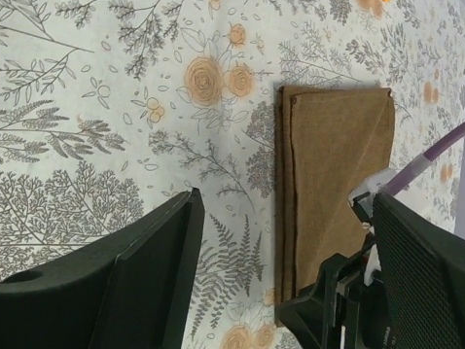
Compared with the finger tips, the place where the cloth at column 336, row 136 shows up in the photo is higher.
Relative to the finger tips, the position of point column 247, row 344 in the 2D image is lower.
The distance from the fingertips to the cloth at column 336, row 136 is 13.0 in.
